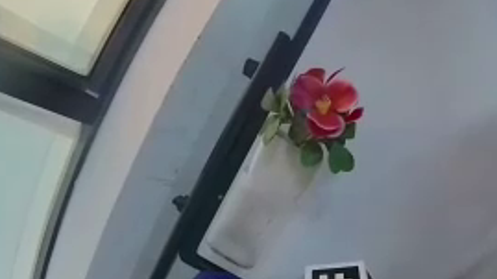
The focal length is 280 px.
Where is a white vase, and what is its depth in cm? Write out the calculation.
Position in the image: (265, 193)
Opposite edges: (233, 184), (288, 220)
Apparent size = sqrt((288 - 233)**2 + (220 - 184)**2) = 66 px
Physical size ~ 6.8 cm
Depth = focal length * physical size / apparent size = 280 * 6.8 / 66 = 28.8 cm
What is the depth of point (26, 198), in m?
0.580
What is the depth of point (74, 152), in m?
0.610
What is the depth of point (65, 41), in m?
0.549
